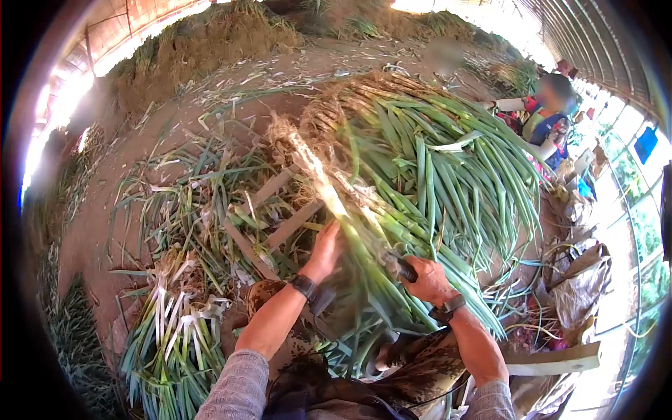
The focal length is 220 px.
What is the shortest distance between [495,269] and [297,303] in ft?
3.754

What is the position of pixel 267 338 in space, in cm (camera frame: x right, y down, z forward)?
(-15.6, 23.3, 33.1)

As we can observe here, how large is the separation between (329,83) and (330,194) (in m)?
1.695

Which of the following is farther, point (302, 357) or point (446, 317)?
point (302, 357)

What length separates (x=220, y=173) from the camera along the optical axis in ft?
3.447

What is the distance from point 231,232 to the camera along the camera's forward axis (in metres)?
0.666

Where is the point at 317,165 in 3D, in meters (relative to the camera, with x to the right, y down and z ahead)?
(-0.079, -0.112, 0.490)

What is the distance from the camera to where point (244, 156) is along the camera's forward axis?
1.203 meters

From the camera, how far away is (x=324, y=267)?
0.464 m

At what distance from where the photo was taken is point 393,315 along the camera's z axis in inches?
22.78

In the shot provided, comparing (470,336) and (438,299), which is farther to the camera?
(438,299)

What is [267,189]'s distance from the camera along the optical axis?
2.444 ft

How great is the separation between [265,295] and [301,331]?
0.131 m

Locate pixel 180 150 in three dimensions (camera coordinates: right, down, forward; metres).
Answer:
(-1.252, -0.460, 1.156)

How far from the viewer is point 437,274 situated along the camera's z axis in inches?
17.31

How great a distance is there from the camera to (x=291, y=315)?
1.286 feet

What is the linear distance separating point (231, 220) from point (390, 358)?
766 mm

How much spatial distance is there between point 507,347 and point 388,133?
4.031 feet

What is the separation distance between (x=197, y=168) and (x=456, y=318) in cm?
145.9

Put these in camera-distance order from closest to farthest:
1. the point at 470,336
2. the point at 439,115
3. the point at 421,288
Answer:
the point at 470,336
the point at 421,288
the point at 439,115

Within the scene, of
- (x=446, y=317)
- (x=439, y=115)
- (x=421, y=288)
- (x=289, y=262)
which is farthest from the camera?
(x=289, y=262)

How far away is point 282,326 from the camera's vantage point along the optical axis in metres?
0.367

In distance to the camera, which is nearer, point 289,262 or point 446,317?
point 446,317
